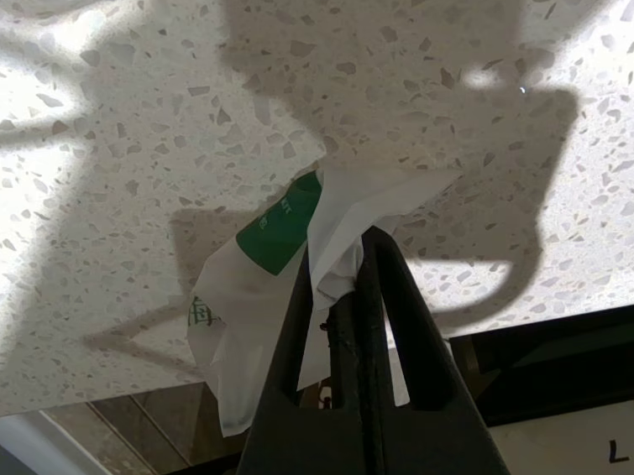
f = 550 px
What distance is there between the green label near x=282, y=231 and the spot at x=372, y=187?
Around 0.026 meters, point to point.

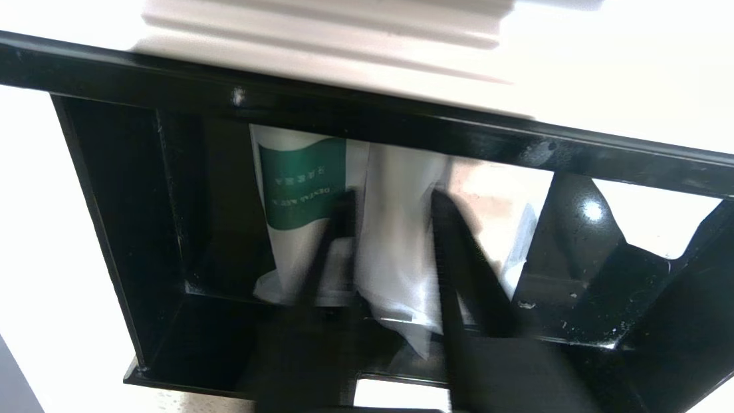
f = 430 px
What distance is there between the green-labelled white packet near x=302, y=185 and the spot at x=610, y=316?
Around 0.148 meters, point to point.

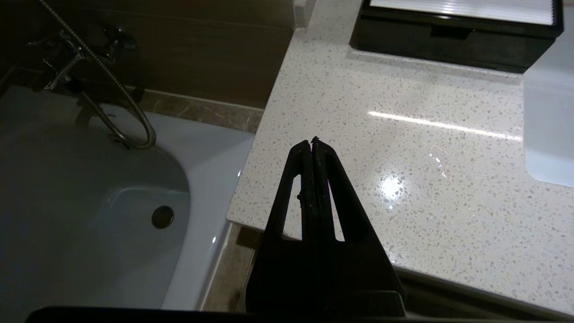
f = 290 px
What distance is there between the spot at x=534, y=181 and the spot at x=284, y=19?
Around 0.401 meters, point to point.

